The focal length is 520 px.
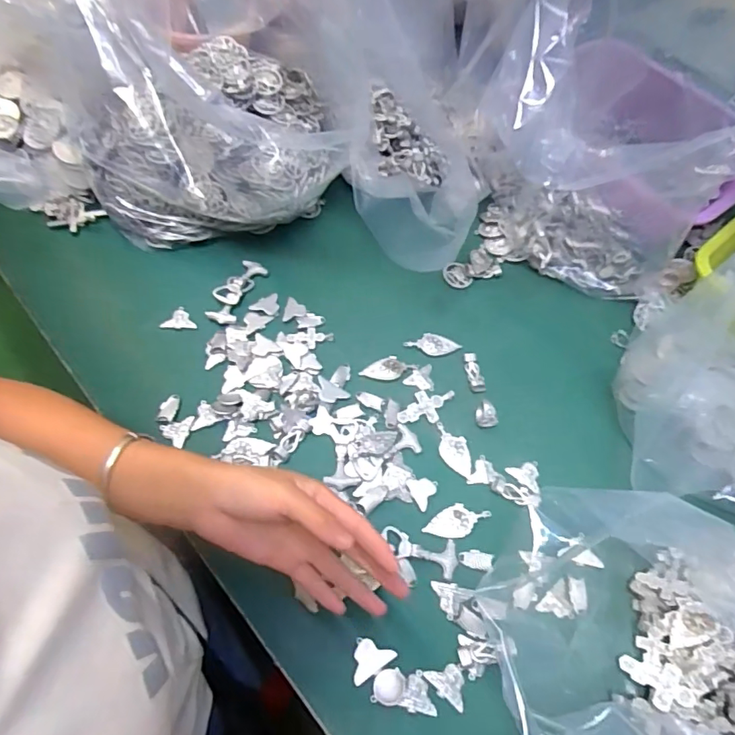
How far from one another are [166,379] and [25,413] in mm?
143

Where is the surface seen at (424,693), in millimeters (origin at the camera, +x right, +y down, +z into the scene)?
(43, 246, 389)

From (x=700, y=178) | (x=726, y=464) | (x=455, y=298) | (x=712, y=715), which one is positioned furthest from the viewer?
(x=455, y=298)

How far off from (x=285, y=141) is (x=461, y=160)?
0.736 ft

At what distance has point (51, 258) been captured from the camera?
57.7 centimetres

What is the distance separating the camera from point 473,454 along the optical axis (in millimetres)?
490

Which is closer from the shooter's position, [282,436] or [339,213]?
[282,436]

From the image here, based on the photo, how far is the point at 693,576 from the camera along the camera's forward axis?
16.72 inches

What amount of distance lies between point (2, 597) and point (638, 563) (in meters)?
0.453

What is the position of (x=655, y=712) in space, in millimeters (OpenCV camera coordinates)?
(214, 256, 383)

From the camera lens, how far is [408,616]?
41.5 cm

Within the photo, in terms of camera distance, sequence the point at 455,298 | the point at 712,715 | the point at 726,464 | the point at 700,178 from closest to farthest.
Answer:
the point at 712,715 → the point at 700,178 → the point at 726,464 → the point at 455,298

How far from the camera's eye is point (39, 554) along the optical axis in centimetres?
24.8

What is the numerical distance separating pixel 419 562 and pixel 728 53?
0.928 m

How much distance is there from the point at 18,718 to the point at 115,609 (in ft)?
0.218

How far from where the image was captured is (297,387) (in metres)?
0.508

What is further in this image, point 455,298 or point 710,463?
point 455,298

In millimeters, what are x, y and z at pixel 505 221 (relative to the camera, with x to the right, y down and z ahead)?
(165, -175, 616)

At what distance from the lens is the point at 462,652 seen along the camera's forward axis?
40.1 cm

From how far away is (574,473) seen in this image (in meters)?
0.484

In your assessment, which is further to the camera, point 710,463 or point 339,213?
point 339,213

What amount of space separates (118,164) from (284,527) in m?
0.409

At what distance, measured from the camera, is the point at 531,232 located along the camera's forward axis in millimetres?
591
